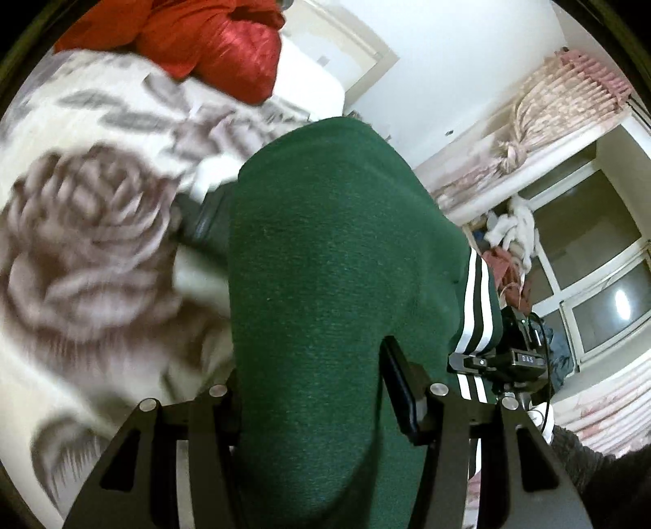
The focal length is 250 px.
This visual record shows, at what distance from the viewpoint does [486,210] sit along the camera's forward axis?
1.202m

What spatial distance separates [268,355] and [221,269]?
262 mm

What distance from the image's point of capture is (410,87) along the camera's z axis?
120.0 centimetres

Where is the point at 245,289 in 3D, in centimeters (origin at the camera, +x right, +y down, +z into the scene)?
(-3.1, 0.5, 9.4)

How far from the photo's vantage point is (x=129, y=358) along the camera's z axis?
23.0 centimetres

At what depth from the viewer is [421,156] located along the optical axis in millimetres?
1641

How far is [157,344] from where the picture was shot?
267 mm

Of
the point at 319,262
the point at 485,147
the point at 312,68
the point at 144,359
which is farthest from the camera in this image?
the point at 485,147

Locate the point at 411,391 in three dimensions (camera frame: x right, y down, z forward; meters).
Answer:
(0.028, 0.039, 0.075)

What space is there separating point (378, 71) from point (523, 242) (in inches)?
55.74

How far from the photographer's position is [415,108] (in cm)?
134.1

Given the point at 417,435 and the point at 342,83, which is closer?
the point at 417,435

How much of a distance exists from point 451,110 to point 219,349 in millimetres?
1961

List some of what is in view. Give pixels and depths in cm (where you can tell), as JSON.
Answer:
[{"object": "green garment", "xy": [337, 294], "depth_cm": 9.2}, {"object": "window", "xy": [589, 261]}, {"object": "red quilt", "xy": [212, 45]}, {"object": "rose-patterned blanket", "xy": [89, 243]}]

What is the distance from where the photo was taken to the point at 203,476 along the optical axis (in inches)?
1.61

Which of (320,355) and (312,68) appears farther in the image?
(312,68)

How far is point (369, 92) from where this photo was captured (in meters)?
1.229

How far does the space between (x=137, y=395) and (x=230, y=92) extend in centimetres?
84.0
